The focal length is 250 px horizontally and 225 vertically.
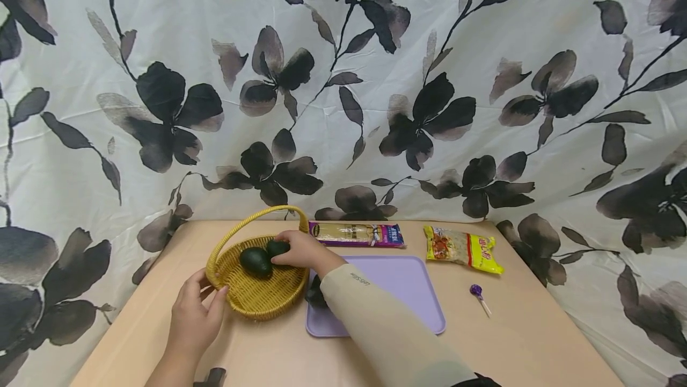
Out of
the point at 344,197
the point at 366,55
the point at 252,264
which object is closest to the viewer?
the point at 366,55

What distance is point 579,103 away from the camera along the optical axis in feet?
1.692

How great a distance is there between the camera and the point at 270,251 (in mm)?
598

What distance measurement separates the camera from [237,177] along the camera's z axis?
68.5 centimetres

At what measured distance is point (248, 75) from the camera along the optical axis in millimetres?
504

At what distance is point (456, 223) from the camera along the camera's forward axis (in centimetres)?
85.4

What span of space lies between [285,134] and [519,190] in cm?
63.1

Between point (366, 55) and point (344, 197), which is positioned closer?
point (366, 55)

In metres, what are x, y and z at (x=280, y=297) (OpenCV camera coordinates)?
(-0.147, 0.265, 0.576)

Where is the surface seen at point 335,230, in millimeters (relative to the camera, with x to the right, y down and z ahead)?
(-27, 121, 736)

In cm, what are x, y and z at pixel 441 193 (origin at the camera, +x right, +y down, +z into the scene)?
(29.2, 0.1, 75.8)

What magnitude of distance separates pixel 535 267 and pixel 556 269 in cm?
6.8

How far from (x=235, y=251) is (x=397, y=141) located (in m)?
0.502

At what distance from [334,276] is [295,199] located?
36.3 centimetres

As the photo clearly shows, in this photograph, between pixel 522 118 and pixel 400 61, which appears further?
pixel 522 118

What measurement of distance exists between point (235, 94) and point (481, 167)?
0.655 metres

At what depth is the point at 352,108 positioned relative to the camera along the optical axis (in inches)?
22.06

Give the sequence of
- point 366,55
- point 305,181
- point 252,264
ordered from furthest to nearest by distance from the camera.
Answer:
point 305,181
point 252,264
point 366,55

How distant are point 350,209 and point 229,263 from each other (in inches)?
14.75

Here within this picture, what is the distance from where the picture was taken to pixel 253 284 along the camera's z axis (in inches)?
23.53

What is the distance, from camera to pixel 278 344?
19.61 inches

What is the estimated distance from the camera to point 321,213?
2.610 feet
